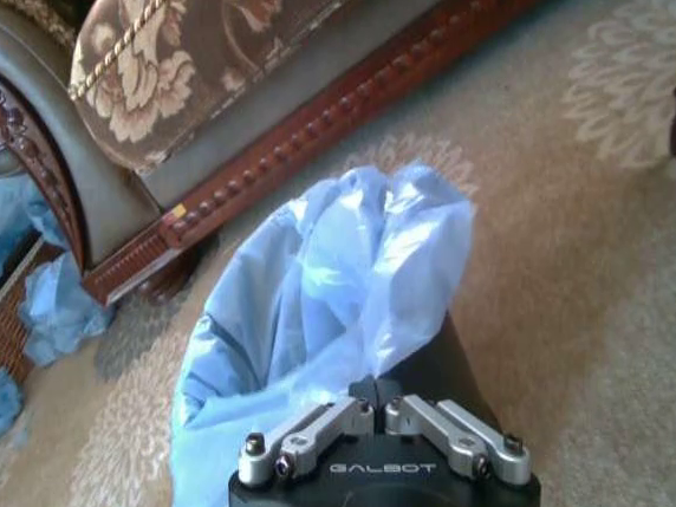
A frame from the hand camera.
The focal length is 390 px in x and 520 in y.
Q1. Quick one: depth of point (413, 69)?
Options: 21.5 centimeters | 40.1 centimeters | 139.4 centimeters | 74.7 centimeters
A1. 74.7 centimeters

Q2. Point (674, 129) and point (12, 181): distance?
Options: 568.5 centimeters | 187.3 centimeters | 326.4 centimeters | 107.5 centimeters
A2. 187.3 centimeters

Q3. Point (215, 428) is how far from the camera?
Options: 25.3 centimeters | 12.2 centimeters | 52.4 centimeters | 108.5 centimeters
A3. 25.3 centimeters

